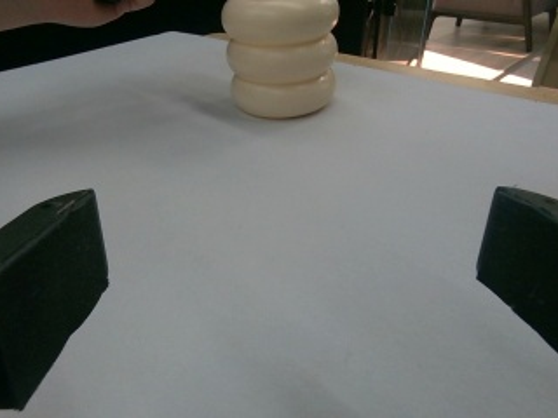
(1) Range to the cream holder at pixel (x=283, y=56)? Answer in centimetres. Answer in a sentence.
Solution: In this image, the depth of the cream holder at pixel (x=283, y=56) is roughly 31.7 cm.
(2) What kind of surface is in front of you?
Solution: It is a plain, pale grey or white flat tabletop.
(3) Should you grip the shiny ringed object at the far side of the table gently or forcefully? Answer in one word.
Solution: Gently
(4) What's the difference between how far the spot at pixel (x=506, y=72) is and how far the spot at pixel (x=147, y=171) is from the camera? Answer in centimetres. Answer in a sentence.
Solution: The extra depth of the spot at pixel (x=506, y=72) over the spot at pixel (x=147, y=171) is 215.2 cm.
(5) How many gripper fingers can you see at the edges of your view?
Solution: There are two gripper fingers in view.
